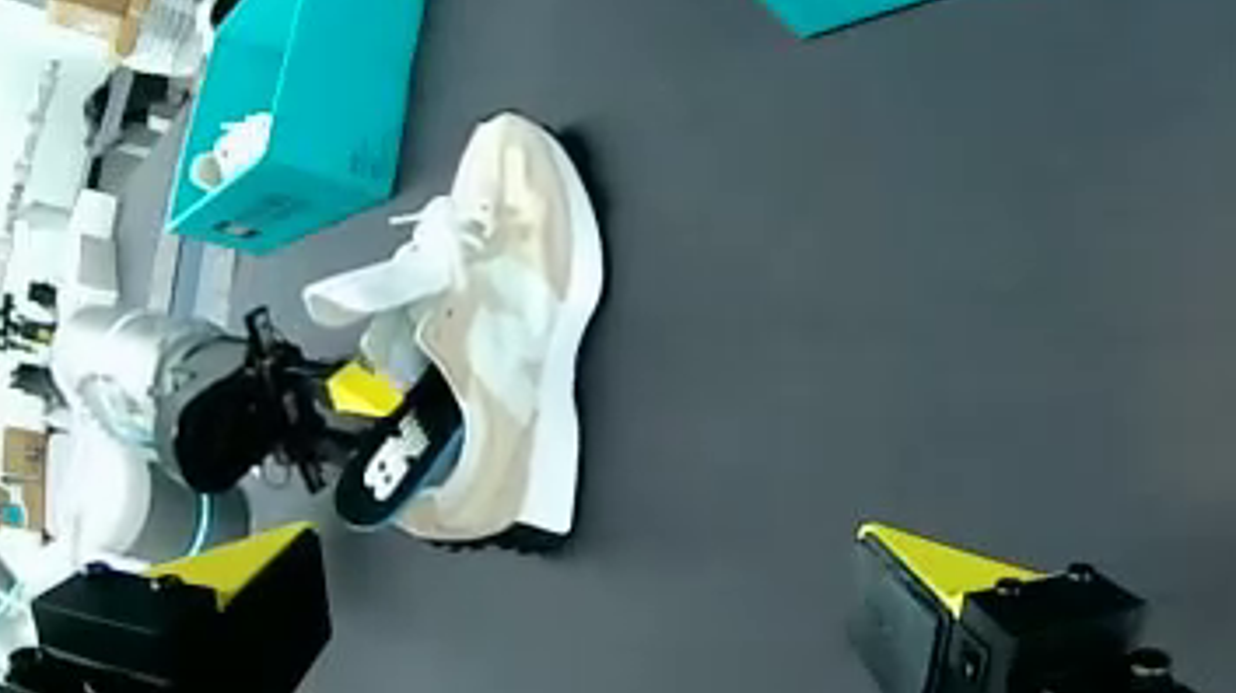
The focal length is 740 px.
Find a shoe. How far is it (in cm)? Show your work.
Pixel: (491, 281)
Edges: (428, 203), (564, 533)
Apparent size = √((564 - 428)² + (533 - 203)²) = 357 px
Real size ≈ 22.3 cm
Depth = focal length × real size / apparent size = 740 × 22.3 / 357 = 46.2 cm
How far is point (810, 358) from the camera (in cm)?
35.9
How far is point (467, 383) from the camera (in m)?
0.407
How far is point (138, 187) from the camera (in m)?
1.907
